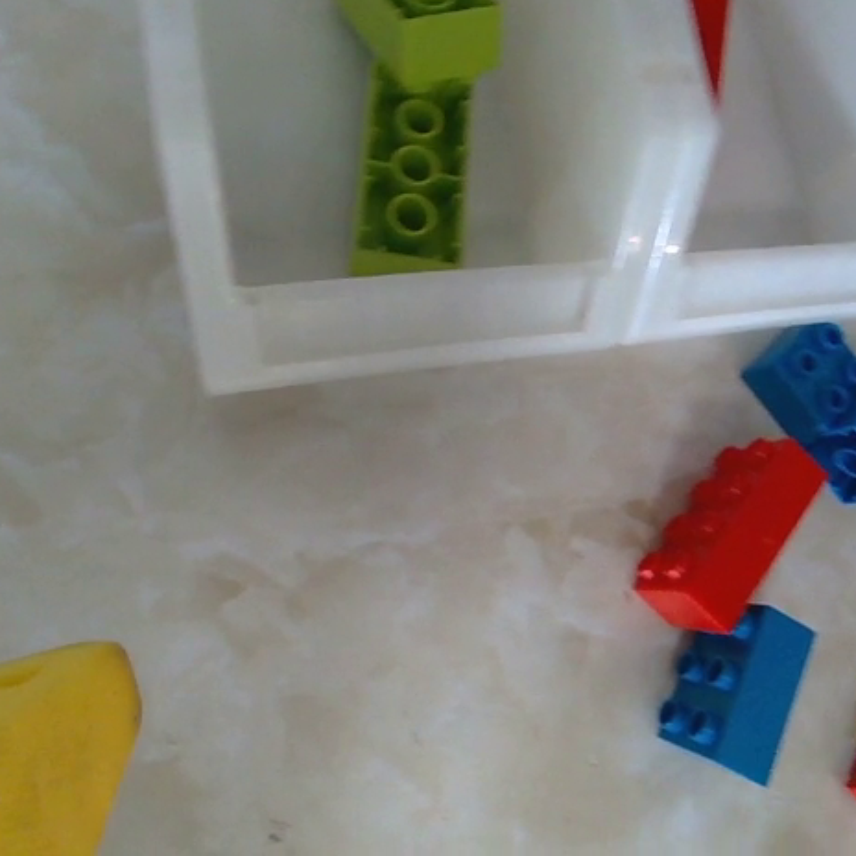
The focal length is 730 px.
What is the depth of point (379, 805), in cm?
20.2
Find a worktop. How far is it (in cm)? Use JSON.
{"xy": [283, 580], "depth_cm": 20.7}
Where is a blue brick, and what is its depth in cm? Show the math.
Location: (738, 690)
Edges: (710, 759), (761, 606)
Span in the image = √((761 - 710)² + (759 - 606)²) = 161 px
Physical span ≈ 4.6 cm
Distance from the camera = focal length × physical span / span in the image = 730 × 4.6 / 161 = 20.9 cm
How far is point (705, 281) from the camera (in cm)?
21.8
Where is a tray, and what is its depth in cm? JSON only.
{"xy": [412, 321], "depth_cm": 19.1}
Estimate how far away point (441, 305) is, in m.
0.191
